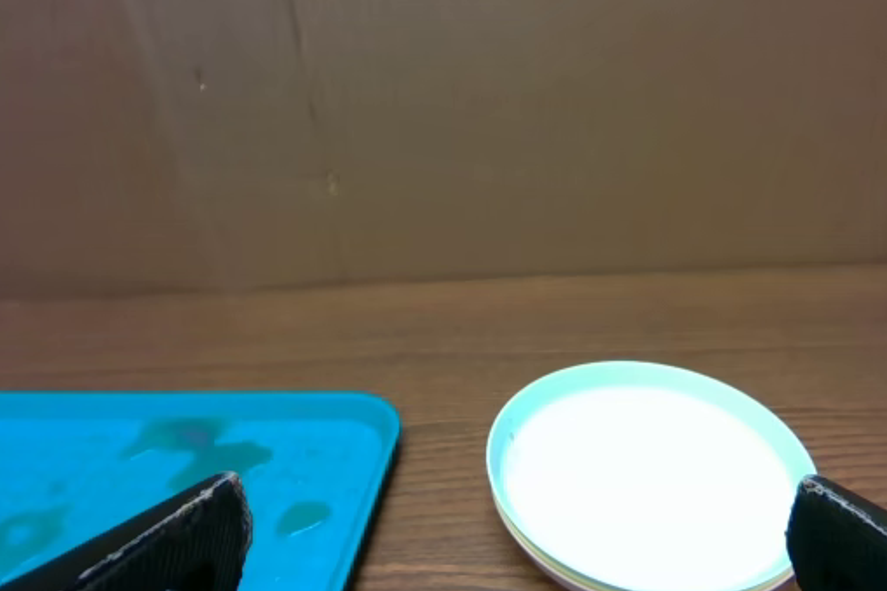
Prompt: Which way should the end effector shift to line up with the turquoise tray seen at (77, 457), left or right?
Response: left

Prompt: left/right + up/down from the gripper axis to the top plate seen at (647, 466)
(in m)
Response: right 0.079 / down 0.165

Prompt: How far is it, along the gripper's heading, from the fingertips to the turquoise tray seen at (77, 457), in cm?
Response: 23.3

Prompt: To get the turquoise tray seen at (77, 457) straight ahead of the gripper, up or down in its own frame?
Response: down

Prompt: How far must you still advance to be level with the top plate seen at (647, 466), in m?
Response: 0.199

